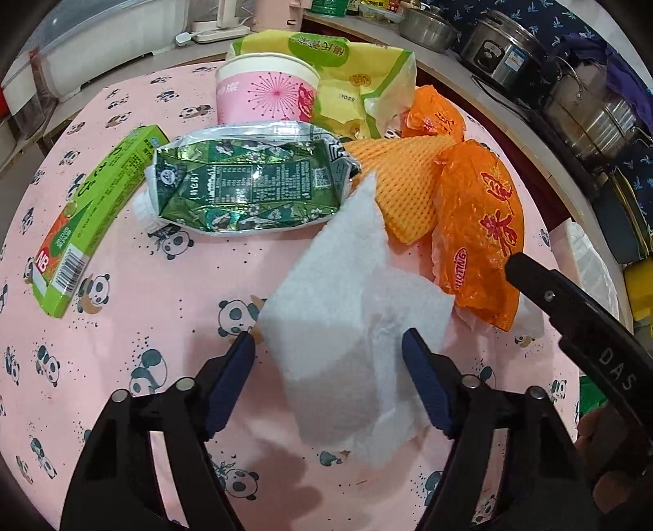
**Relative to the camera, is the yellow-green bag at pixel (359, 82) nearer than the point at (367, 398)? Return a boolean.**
False

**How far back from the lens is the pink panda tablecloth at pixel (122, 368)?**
102 mm.

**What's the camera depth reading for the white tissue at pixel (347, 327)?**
109 mm.

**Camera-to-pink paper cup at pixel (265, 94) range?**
146 mm.

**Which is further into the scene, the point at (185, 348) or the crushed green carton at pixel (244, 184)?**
The crushed green carton at pixel (244, 184).

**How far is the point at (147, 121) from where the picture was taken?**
190 mm.

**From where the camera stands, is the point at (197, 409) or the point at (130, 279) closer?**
The point at (197, 409).

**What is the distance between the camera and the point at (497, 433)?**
122 mm.

